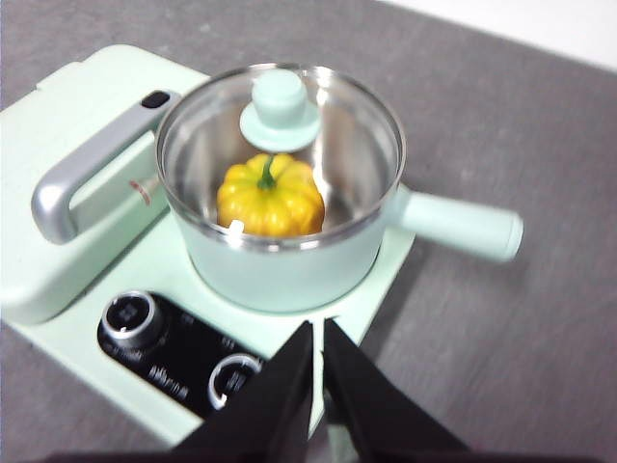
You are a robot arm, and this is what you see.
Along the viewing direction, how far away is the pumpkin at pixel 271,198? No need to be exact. 30 cm.
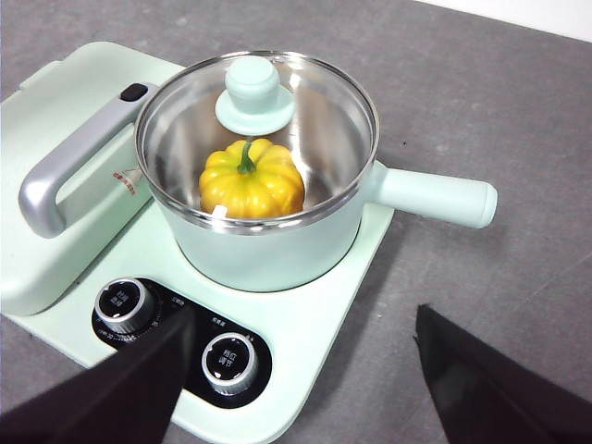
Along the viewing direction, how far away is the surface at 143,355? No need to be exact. 9 cm.
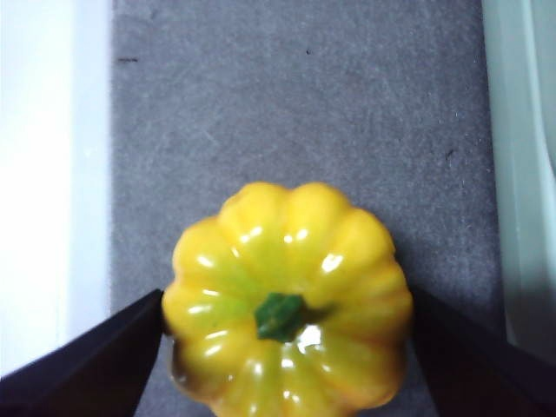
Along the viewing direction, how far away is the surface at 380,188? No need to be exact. 16 cm.
